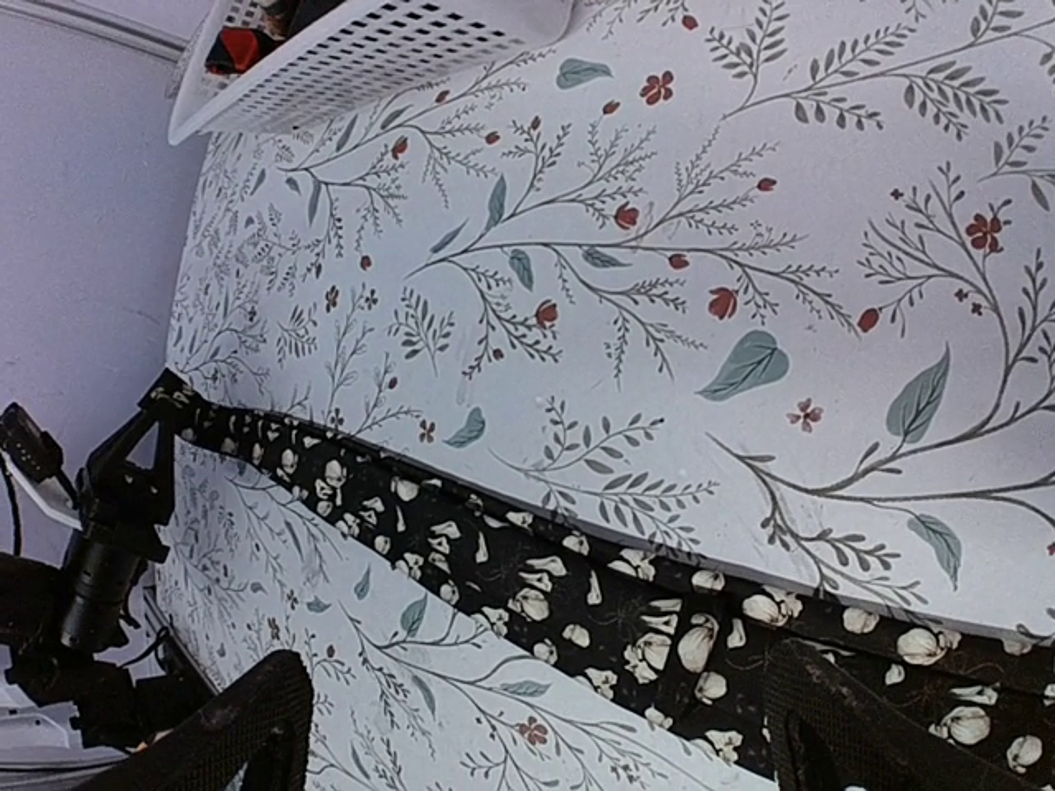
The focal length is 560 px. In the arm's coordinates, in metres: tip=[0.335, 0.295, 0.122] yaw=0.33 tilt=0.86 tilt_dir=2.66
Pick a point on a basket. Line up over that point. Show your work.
Basket: pixel (368, 50)
Spot straight below the gripper: (731, 577)
Error right in the image ~ -0.124 m
Error up in the image ~ 0.238 m
Image right, in the arm's axes = (cos(yaw), sin(yaw)) = (cos(0.33), sin(0.33)) = (0.946, 0.324)
Image up, in the arm's axes = (-sin(yaw), cos(yaw)) = (-0.324, 0.946)
Move = error right * image right + error up * image up = -0.124 * (0.946, 0.324) + 0.238 * (-0.324, 0.946) = (-0.194, 0.185) m
Target = tip + move = (0.335, 0.295) + (-0.194, 0.185) = (0.141, 0.480) m
Distance to move = sqrt((-0.194)**2 + 0.185**2) = 0.268 m
Lined up to begin with (within 0.02 m)? 0.268 >= 0.02, so no
